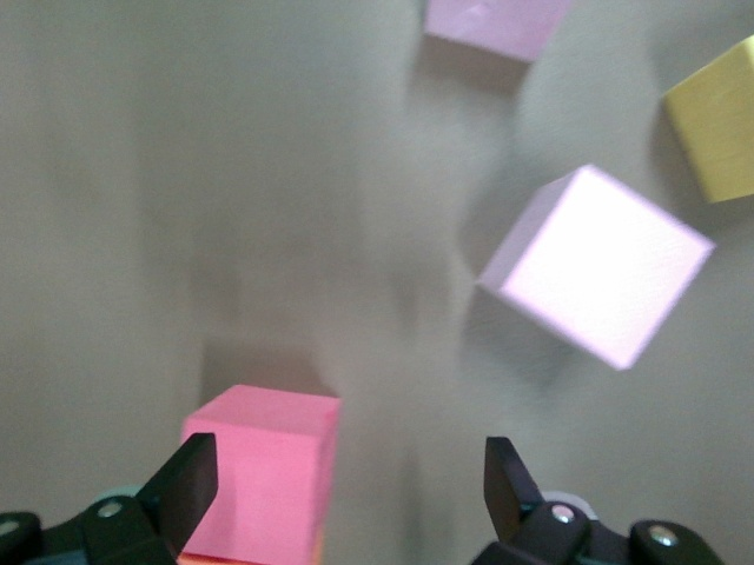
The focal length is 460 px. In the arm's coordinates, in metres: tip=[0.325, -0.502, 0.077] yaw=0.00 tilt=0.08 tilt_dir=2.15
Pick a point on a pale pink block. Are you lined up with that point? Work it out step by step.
Pale pink block: at (511, 28)
Spot straight below the gripper: (369, 397)
Gap right in the image ≈ 0.074 m
Gap up in the image ≈ 0.183 m
Image right, in the arm's axes = (cos(yaw), sin(yaw)) = (cos(0.00), sin(0.00)) = (1.000, 0.000)
Image up, in the arm's axes = (-sin(yaw), cos(yaw)) = (0.000, 1.000)
Move = gap right · image right + gap up · image up = 0.074 · (1.000, 0.000) + 0.183 · (0.000, 1.000) = (0.074, 0.183) m
Goal = tip + move = (0.325, -0.502) + (0.074, 0.183) = (0.399, -0.319) m
Distance to move = √(0.074² + 0.183²) = 0.197 m
Lined up (within 0.02 m)? 0.197 ≥ 0.02, so no
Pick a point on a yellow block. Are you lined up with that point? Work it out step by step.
Yellow block: at (710, 106)
Spot straight below the gripper: (369, 397)
Gap right in the image ≈ 0.167 m
Gap up in the image ≈ 0.143 m
Image right, in the arm's axes = (cos(yaw), sin(yaw)) = (cos(0.00), sin(0.00)) = (1.000, 0.000)
Image up, in the arm's axes = (-sin(yaw), cos(yaw)) = (0.000, 1.000)
Move = gap right · image right + gap up · image up = 0.167 · (1.000, 0.000) + 0.143 · (0.000, 1.000) = (0.167, 0.143) m
Goal = tip + move = (0.325, -0.502) + (0.167, 0.143) = (0.492, -0.359) m
Distance to move = √(0.167² + 0.143²) = 0.220 m
Lined up (within 0.02 m)? 0.220 ≥ 0.02, so no
